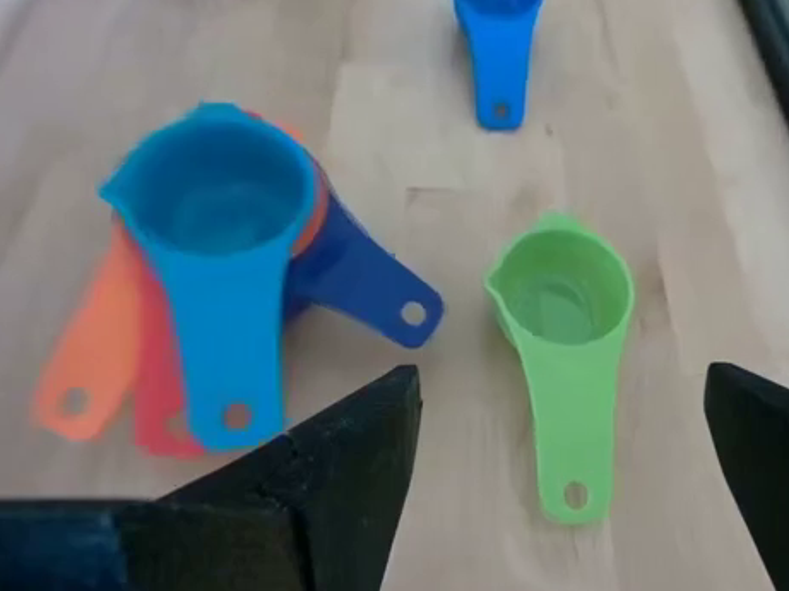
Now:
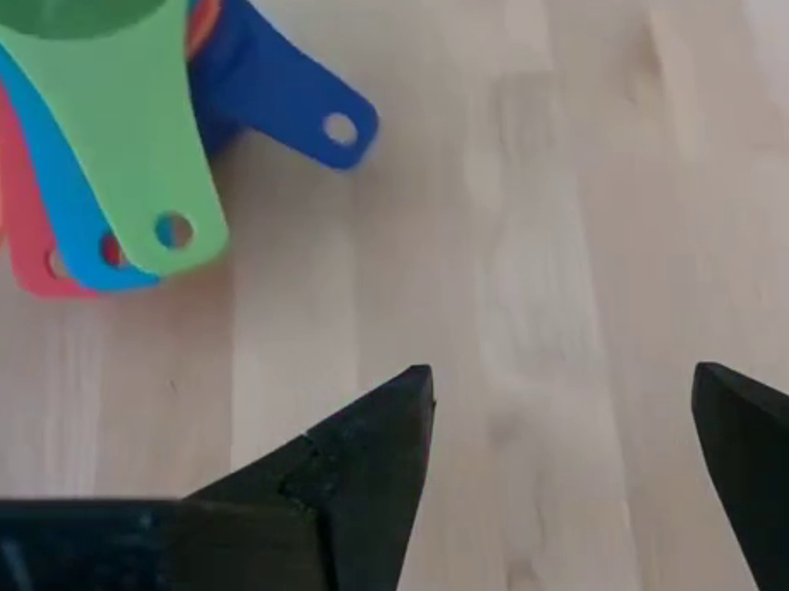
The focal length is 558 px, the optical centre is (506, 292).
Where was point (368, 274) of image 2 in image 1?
hidden
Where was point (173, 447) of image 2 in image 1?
out of view
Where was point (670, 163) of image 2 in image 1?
[674, 375]
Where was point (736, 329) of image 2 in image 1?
[729, 537]
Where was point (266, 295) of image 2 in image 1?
hidden
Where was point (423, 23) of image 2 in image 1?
[475, 229]
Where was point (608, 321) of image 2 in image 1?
[615, 516]
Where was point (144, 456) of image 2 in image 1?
out of view
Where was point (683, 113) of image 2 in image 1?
[686, 333]
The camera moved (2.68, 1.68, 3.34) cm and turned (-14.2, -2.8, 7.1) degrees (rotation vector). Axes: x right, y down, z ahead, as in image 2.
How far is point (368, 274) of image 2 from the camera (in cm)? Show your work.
Same point in image 1: hidden, so can't triangulate
Depth by eye ≈ 21.7 cm
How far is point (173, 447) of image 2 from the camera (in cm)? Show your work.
Same point in image 1: out of view, so can't triangulate
Depth by eye ≈ 19.7 cm
